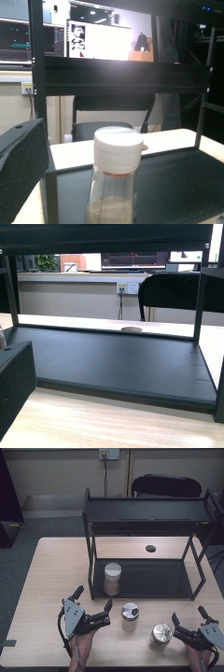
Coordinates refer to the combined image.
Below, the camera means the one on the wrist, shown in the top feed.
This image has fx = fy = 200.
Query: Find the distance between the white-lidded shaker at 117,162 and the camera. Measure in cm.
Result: 21.8 centimeters
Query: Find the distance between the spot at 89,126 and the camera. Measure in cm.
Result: 147.5 centimeters
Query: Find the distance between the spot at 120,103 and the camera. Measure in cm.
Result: 121.1 centimeters
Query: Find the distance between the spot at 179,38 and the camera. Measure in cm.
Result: 160.7 centimeters
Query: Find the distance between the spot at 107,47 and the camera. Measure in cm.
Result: 208.2 centimeters
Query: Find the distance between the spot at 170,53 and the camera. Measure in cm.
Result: 165.8 centimeters
